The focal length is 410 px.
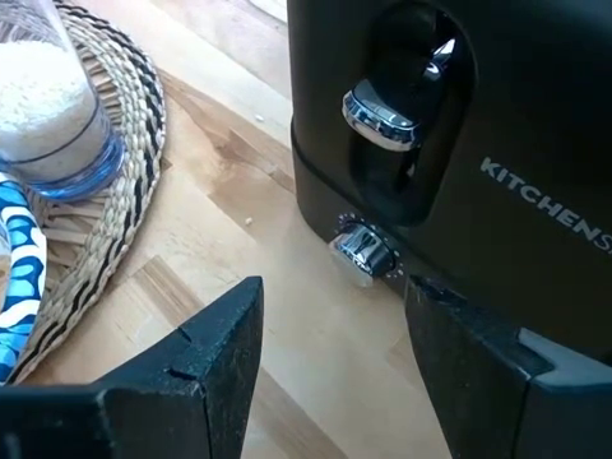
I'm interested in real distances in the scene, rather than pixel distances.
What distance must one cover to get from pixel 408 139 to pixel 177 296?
163 millimetres

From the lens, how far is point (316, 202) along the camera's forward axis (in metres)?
0.20

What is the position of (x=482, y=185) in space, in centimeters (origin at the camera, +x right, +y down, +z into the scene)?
(4.7, -1.2, 11.0)

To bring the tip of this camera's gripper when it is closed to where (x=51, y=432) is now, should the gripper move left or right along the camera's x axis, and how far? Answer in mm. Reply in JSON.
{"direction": "left", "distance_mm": 31}

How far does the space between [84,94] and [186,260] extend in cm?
10.1

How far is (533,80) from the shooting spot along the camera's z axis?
84 mm

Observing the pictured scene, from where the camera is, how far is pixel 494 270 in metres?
0.13

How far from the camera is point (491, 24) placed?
0.08 m

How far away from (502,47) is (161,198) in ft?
0.69

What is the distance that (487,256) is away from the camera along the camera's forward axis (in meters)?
0.13

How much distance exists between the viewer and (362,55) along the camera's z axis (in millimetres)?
113

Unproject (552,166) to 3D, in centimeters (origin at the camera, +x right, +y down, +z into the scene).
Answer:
(5.5, -1.4, 9.1)

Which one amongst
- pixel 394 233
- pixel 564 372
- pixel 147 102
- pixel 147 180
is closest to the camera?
pixel 564 372

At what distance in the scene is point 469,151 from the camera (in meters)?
0.11

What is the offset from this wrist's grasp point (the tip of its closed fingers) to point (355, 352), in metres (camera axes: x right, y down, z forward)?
(0.014, 0.043, 0.095)

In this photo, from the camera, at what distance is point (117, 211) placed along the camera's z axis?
0.791ft

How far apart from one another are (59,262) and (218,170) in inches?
4.12

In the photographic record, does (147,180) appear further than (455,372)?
Yes

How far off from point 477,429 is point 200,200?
0.21 meters

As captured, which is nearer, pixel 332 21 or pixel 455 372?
pixel 455 372

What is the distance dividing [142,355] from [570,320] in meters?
0.12

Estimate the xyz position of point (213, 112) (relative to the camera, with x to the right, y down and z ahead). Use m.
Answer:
(-0.063, -0.079, 0.281)

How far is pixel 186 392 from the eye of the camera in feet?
0.17

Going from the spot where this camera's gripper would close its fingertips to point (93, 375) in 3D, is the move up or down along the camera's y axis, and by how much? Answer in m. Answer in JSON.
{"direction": "down", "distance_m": 0.055}

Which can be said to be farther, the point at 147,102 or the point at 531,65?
the point at 147,102

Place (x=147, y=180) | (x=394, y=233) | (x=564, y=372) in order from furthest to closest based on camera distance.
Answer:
(x=147, y=180) → (x=394, y=233) → (x=564, y=372)

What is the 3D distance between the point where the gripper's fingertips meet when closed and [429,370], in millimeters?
28
